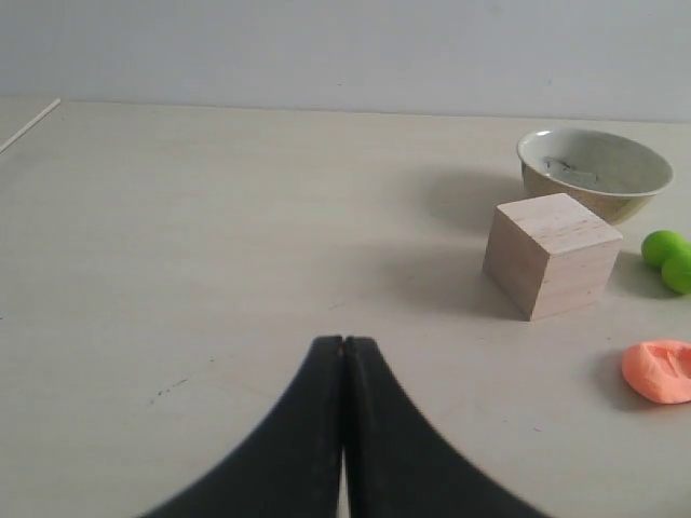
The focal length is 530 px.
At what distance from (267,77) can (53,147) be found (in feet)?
0.815

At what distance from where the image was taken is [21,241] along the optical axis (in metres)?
0.432

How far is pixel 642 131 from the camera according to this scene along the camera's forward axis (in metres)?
0.643

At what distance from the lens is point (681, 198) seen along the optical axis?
1.698 ft

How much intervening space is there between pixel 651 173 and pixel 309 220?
0.991 feet

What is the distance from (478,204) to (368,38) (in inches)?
9.91

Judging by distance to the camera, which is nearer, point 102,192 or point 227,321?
point 227,321

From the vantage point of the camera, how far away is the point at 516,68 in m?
0.635

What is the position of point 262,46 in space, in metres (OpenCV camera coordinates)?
(-0.094, -0.220, 0.625)

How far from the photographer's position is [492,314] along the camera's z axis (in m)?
0.379

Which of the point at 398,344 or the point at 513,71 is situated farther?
the point at 513,71

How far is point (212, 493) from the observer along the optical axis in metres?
0.061

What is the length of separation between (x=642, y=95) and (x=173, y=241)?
57.4cm

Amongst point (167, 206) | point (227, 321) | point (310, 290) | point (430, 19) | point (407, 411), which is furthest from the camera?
point (430, 19)

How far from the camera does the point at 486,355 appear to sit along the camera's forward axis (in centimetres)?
34.7

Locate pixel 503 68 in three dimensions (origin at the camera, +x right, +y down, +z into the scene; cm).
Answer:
(19.0, -19.8, 63.6)

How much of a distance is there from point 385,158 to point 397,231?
0.447ft

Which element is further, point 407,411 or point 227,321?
point 227,321

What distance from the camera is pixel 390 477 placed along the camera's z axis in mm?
66

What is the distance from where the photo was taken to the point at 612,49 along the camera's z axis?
0.619 metres

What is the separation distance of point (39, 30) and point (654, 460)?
71.1 centimetres

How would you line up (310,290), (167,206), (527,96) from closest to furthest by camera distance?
(310,290), (167,206), (527,96)

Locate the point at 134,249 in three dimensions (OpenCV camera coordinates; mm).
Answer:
(-167, 12, 427)
